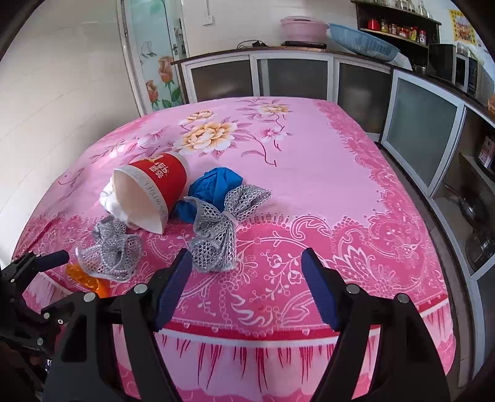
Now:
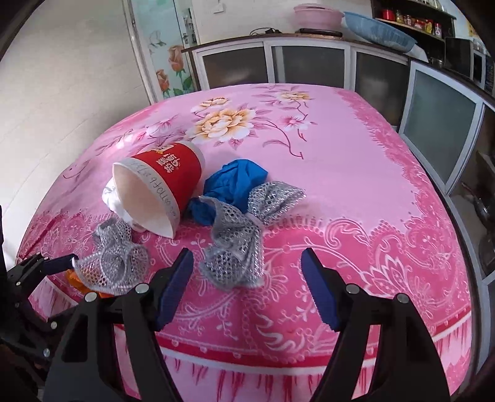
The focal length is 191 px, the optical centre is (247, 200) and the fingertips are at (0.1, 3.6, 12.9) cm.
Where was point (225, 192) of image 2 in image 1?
[206, 194]
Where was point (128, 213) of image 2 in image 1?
[124, 212]
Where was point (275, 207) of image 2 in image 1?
[246, 205]
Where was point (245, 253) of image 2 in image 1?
[221, 242]
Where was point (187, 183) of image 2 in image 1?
[174, 187]
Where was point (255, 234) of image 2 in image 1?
[229, 227]
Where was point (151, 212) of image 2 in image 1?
[144, 211]
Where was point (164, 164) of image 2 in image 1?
[155, 171]
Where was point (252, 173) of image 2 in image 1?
[229, 178]
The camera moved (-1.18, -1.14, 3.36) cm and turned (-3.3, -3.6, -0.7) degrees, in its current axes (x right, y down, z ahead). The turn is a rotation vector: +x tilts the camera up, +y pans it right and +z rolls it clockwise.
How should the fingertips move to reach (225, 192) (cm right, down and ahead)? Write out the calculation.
Match in image 1: (206, 194)
Lens distortion: small
Corrected for the turn = (206, 194) rotated by (3.3, 3.6, 0.7) degrees = (218, 183)
Parallax in y = 183 − 192 = -9 px, too small to triangulate
Depth ≈ 17.9 cm
Right of the camera = (x − centre x) × depth / focal length = (225 − 247) × 17.9 / 191 = -2.1 cm
Down from the camera = (y − centre y) × depth / focal length = (192 − 200) × 17.9 / 191 = -0.7 cm
Offset = (right, down, depth) − fingertips = (-2.1, -0.7, 17.9) − (0.1, 3.6, 12.9) = (-2.2, -4.3, 5.0) cm
Would the fingertips close on that exact spot? no
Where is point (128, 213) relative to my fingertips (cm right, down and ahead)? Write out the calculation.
Match in image 1: (124, 212)
Lens distortion: large, but it mostly cancels out here
Corrected for the turn = (124, 212) rotated by (3.3, 3.6, 0.7) degrees = (140, 199)
Parallax in y = 199 − 213 = -14 px
Pixels from centre = 199 − 200 = -1 px
Depth = (focal length × move down − pixels from centre × move ahead) / parallax = (191 × (-1.14) − (-1) × 3.36) / (-14) = (-217.74 − (-3.36)) / (-14) = -214.38 / (-14) = 15.3 cm
Right of the camera ≈ -11.1 cm
Down from the camera ≈ 1.2 cm
Offset = (right, down, depth) − fingertips = (-11.1, 1.2, 15.3) − (0.1, 3.6, 12.9) = (-11.2, -2.4, 2.4) cm
Would the fingertips close on that exact spot? no
